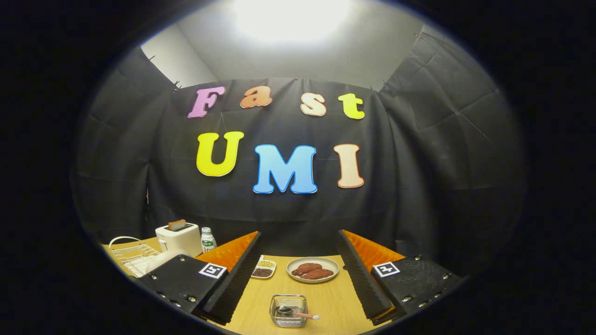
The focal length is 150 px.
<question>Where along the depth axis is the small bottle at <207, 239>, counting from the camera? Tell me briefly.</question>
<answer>The small bottle at <207, 239> is at a depth of 408 mm.</answer>
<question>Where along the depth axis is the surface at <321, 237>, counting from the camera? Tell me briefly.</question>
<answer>The surface at <321, 237> is at a depth of 756 mm.</answer>
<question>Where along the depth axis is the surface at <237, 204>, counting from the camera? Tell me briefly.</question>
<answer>The surface at <237, 204> is at a depth of 743 mm.</answer>
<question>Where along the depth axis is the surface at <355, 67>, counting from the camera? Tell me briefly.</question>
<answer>The surface at <355, 67> is at a depth of 1346 mm.</answer>
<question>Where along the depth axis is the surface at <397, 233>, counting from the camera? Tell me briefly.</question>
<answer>The surface at <397, 233> is at a depth of 717 mm.</answer>
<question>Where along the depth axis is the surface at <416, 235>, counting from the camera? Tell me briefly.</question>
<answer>The surface at <416, 235> is at a depth of 579 mm.</answer>
